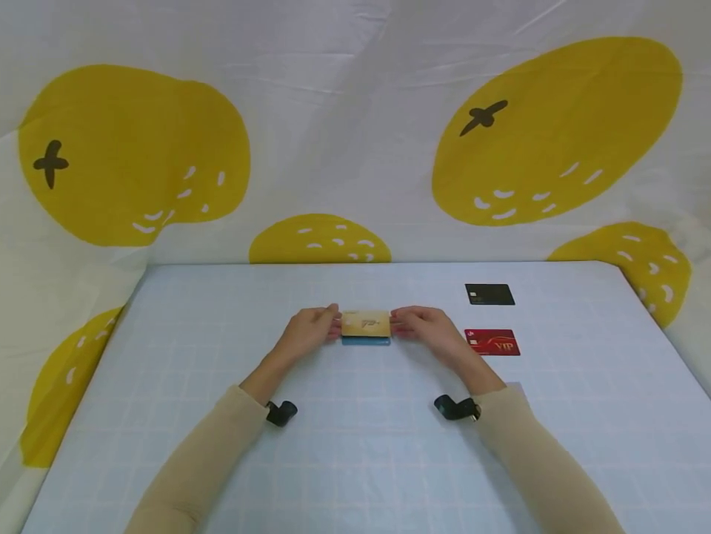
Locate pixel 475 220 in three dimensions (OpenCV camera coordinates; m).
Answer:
(0.222, -0.096, 0.662)

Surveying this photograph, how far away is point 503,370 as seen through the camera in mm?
620

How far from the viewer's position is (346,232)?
0.676m

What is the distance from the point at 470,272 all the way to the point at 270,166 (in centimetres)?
47.4

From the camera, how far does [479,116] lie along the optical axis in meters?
0.488

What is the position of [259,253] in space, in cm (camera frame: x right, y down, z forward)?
(-20.4, -3.1, 71.2)

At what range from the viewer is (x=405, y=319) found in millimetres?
569

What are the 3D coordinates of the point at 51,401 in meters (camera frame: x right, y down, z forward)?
(-0.428, 0.211, 0.446)

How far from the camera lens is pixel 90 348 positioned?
53.0 centimetres

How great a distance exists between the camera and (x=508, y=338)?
0.649 metres

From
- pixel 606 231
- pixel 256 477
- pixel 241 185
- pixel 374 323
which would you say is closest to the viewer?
pixel 256 477

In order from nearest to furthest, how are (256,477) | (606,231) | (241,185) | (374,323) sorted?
(256,477)
(241,185)
(374,323)
(606,231)

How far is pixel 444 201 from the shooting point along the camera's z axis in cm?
61.9

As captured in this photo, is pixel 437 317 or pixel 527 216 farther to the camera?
pixel 527 216

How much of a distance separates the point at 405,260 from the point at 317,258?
0.631ft

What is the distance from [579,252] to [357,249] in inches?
18.04

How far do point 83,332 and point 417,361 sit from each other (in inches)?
21.14

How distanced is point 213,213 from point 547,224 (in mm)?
624

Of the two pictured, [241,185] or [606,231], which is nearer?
[241,185]

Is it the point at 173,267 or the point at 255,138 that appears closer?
the point at 255,138

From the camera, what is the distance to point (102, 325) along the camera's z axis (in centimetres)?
54.6

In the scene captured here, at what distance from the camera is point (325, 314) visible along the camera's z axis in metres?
0.532

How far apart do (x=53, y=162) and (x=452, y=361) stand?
0.615 m
